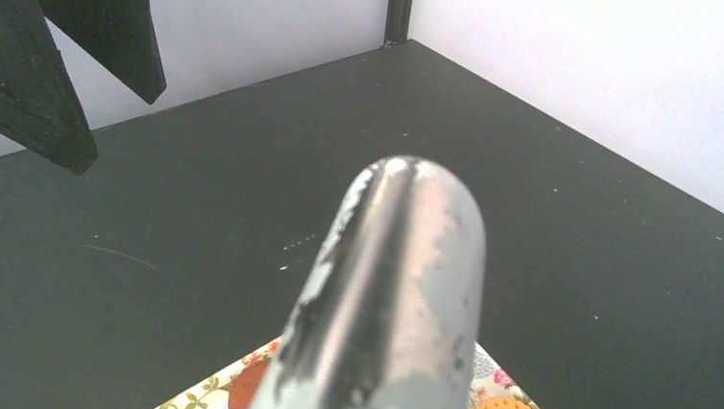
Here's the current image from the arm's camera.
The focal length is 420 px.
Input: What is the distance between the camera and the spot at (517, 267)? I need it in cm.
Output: 36 centimeters.
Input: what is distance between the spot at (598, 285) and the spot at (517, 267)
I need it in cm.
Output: 7 centimeters.
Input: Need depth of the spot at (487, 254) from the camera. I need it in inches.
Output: 14 inches.
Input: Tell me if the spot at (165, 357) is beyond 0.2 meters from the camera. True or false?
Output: True.
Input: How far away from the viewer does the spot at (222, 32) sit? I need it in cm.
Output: 55 centimeters.
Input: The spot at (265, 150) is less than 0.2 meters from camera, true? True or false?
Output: False.
